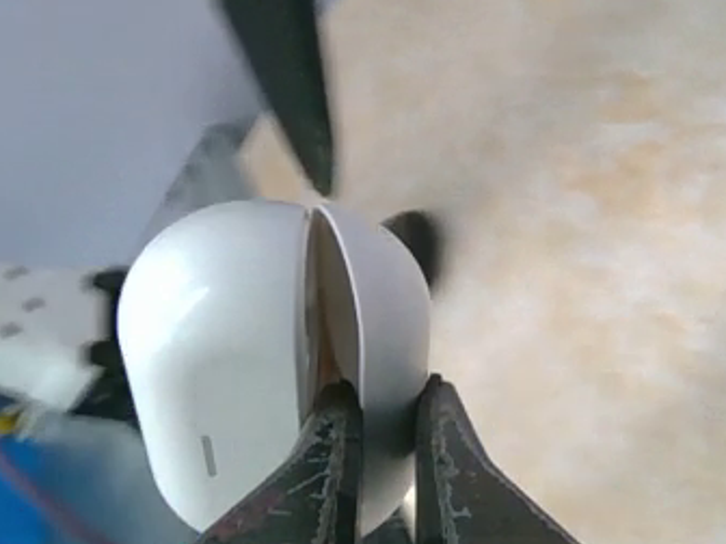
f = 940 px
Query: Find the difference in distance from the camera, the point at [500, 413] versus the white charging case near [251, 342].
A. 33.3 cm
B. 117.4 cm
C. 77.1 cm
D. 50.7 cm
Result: A.
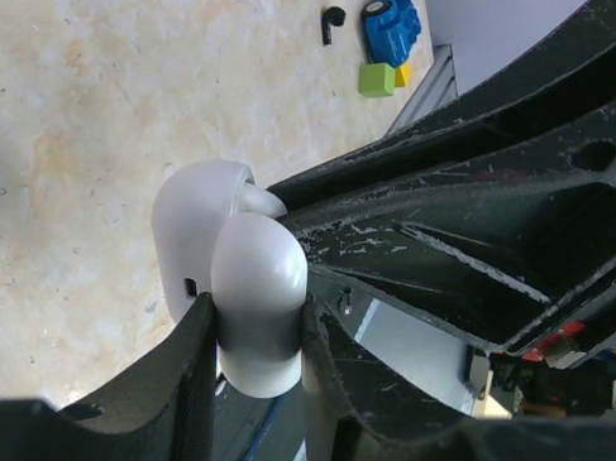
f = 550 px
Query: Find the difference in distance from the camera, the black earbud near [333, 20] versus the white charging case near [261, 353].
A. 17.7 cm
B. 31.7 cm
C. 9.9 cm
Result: B.
